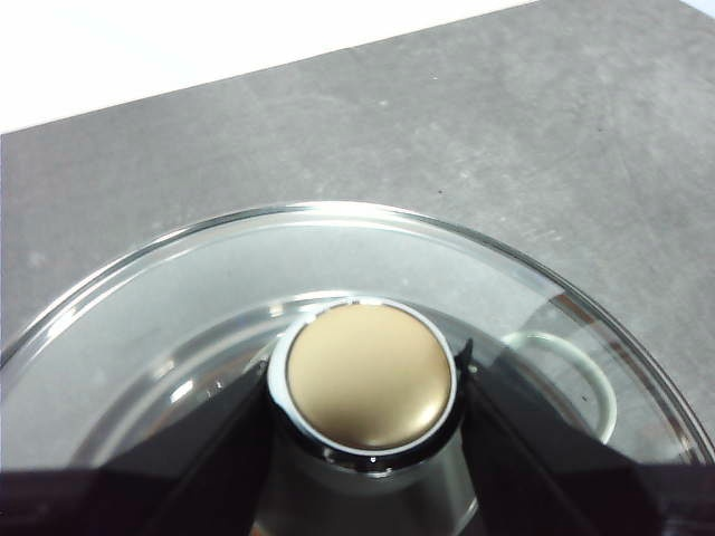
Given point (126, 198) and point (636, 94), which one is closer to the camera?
point (126, 198)

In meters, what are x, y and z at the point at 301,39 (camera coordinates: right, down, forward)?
(-0.081, -0.288, 0.639)

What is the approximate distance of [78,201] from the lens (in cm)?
48.7

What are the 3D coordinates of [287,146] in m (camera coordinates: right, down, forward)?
(-0.085, -0.133, 0.550)

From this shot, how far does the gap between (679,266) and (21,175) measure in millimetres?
639

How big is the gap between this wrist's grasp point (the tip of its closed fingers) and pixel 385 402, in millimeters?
29

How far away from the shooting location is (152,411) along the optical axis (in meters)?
0.165

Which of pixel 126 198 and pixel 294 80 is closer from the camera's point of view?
pixel 126 198

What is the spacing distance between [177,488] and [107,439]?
0.100 metres

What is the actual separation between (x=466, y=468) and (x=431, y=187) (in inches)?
16.65

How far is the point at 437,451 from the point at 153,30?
1.893 feet

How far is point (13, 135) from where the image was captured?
0.543 m

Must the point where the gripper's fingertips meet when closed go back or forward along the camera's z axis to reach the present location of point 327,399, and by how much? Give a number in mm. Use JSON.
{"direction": "back", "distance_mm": 29}

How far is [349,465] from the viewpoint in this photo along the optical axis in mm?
98

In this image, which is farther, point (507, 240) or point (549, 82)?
point (549, 82)

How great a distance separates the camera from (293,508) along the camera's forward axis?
11.5cm

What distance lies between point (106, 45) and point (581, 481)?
604 mm

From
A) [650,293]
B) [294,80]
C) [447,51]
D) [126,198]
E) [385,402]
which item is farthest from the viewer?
[447,51]

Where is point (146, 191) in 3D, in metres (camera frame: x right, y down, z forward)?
(-0.214, -0.076, 0.499)

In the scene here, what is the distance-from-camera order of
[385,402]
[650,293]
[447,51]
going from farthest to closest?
1. [447,51]
2. [650,293]
3. [385,402]

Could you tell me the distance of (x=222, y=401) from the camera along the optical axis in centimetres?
10.3

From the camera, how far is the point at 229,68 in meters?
0.618

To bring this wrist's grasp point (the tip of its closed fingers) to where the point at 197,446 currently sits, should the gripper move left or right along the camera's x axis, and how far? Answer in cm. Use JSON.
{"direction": "left", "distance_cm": 2.8}

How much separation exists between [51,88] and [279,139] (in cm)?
23.9

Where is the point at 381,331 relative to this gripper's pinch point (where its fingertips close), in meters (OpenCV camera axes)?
(0.004, -0.013, -0.018)

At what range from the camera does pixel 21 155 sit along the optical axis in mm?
524

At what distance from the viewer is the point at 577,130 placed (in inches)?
23.38
